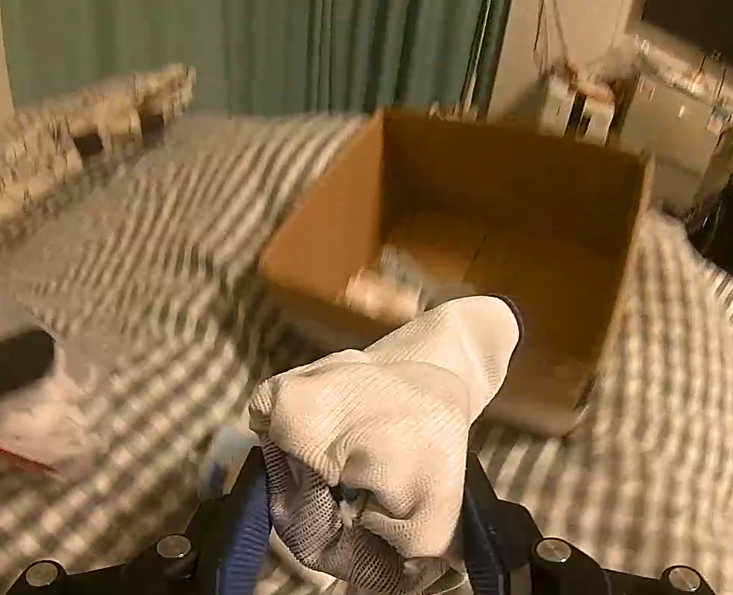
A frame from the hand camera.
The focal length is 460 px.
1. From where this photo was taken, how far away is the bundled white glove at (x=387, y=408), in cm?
10.0
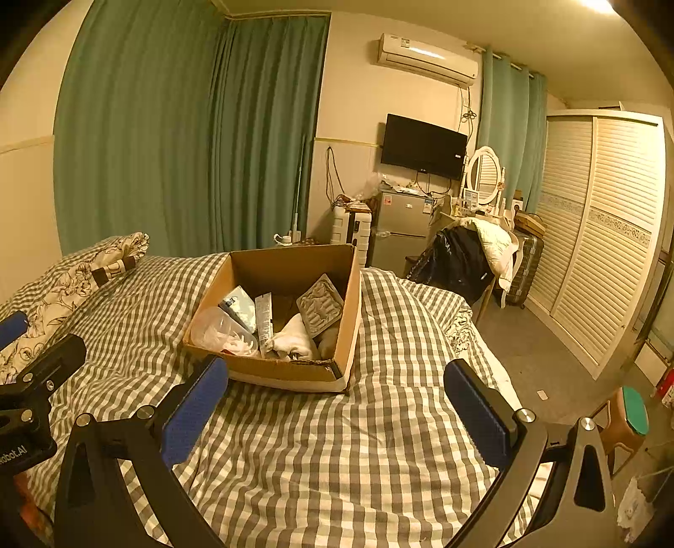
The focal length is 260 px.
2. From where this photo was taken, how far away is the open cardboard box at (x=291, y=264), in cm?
40.2
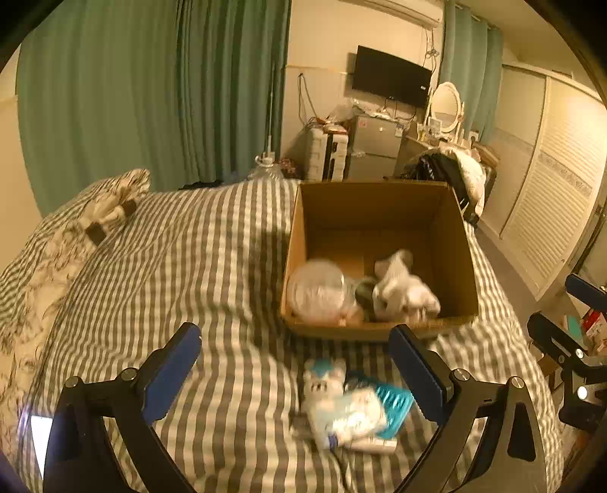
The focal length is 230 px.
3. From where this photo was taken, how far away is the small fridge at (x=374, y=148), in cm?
152.4
